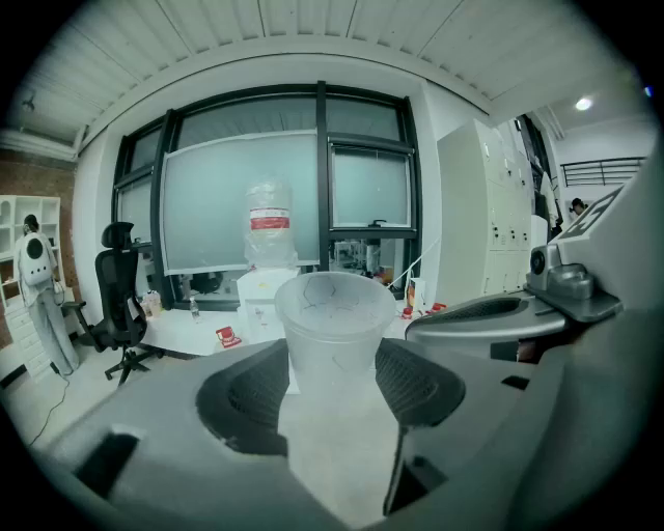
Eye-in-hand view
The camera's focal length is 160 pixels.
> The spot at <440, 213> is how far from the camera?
111.6 centimetres
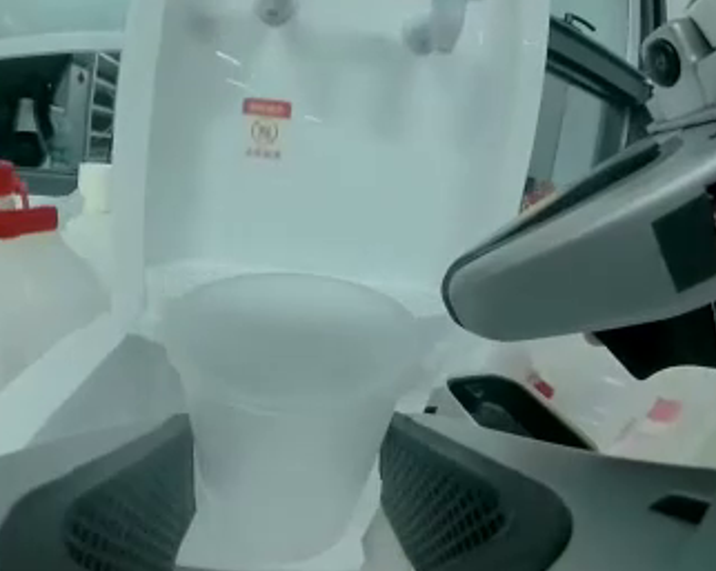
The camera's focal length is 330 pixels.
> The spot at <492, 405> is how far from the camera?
64.3 centimetres
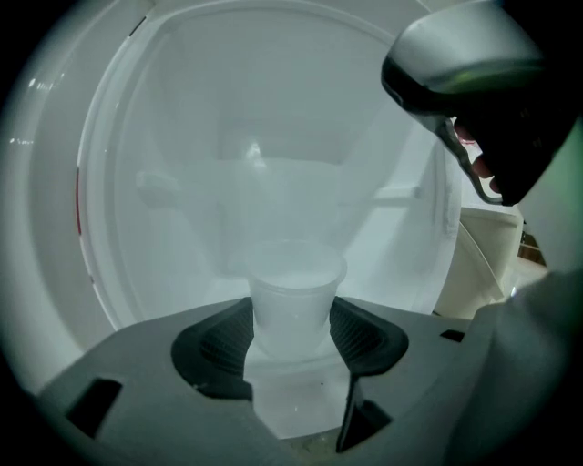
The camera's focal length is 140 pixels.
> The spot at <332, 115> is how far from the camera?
18.8 centimetres
